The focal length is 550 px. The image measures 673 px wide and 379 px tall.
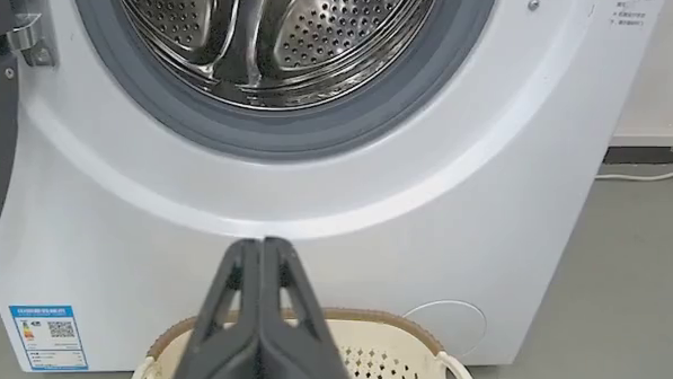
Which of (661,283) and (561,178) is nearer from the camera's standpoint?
(561,178)

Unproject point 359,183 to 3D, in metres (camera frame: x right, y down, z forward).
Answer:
(0.020, -0.005, 0.545)

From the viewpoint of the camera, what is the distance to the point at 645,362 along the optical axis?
2.543ft

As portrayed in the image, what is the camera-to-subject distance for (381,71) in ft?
1.713

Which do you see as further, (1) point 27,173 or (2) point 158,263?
(2) point 158,263

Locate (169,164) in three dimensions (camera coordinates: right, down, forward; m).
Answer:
(-0.159, -0.024, 0.511)

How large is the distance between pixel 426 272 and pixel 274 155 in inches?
8.25

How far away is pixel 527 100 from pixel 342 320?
28.2 centimetres

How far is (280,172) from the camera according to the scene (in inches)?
20.84

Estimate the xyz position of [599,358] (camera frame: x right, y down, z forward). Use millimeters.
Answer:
(356, 232, 777)

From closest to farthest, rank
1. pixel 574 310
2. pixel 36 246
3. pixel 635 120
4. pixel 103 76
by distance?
pixel 103 76, pixel 36 246, pixel 574 310, pixel 635 120

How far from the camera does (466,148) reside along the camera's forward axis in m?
0.539

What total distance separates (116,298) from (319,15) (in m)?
0.485

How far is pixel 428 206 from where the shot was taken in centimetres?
54.9

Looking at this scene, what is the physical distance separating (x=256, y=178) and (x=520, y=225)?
0.270m

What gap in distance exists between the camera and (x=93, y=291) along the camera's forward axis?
1.828ft

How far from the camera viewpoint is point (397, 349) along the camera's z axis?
0.592 metres

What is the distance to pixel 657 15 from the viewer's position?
47.1 centimetres

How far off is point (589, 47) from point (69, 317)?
570 millimetres

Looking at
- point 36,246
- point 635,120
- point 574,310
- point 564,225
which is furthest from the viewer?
point 635,120

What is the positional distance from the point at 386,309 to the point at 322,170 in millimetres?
187

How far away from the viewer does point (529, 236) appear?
588mm

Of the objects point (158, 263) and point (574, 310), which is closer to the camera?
point (158, 263)
